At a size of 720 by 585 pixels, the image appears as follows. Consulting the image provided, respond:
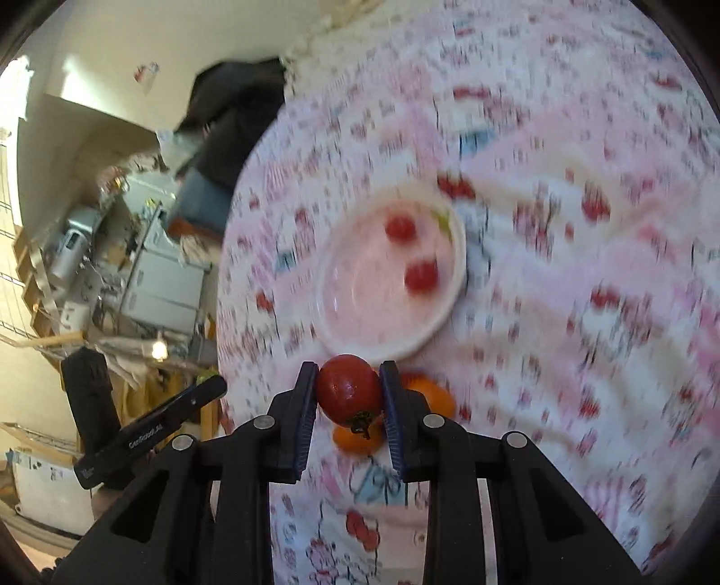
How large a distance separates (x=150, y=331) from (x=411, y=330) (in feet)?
8.625

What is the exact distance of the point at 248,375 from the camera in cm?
39.6

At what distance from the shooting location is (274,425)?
0.078m

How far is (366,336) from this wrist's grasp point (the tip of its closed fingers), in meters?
0.163

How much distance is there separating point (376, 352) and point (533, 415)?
154 millimetres

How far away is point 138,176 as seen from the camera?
7.131ft

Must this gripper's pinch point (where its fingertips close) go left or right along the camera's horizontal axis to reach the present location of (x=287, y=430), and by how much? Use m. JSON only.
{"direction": "left", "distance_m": 0.021}

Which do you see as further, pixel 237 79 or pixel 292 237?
pixel 237 79

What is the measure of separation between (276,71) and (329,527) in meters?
1.570

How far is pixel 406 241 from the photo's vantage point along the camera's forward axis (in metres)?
0.294

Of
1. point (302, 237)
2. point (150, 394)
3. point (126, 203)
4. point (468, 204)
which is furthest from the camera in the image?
point (126, 203)

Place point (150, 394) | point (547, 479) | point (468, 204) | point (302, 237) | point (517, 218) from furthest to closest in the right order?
point (150, 394) > point (302, 237) > point (468, 204) > point (517, 218) > point (547, 479)

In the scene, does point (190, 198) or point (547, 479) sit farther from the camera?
point (190, 198)

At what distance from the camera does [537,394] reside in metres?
0.151

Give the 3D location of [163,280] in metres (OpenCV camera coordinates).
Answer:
(-1.797, -0.180, 2.260)

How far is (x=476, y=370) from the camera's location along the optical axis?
0.655 ft

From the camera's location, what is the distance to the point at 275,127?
624 mm

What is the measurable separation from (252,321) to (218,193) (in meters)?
0.397

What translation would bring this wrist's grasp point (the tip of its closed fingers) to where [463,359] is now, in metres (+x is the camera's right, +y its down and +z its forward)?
(0.093, 0.013, 0.081)

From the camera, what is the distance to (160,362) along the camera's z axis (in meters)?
1.269

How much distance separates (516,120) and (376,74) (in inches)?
15.19

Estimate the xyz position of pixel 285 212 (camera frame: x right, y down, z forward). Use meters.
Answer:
(-0.116, -0.159, 0.484)

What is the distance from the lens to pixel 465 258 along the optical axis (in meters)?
0.213

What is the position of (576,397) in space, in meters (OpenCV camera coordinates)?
(0.148, 0.064, 0.126)

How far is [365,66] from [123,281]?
270.5cm

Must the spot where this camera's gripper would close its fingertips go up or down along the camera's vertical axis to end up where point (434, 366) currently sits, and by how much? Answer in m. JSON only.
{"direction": "down", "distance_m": 0.023}

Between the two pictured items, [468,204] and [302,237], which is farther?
[302,237]
